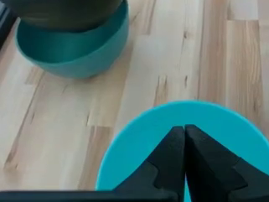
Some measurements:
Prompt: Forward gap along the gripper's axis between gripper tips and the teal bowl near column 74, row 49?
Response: about 287 mm

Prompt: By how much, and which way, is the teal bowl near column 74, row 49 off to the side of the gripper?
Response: left: 128 mm

